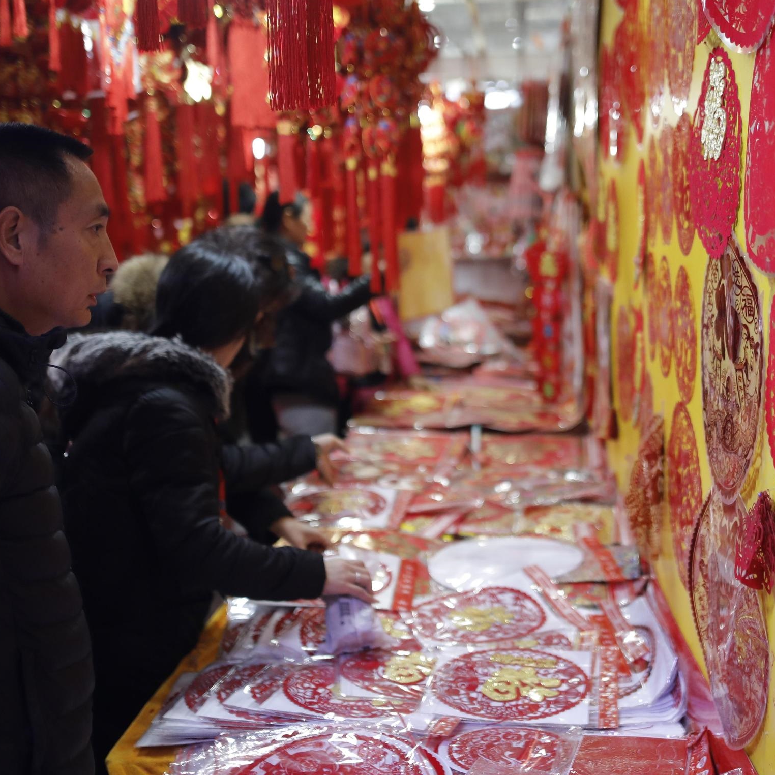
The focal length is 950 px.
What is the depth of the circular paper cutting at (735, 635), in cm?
139.9
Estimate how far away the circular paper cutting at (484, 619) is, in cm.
200.4
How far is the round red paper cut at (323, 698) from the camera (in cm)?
165.0
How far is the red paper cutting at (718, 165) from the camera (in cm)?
147.9
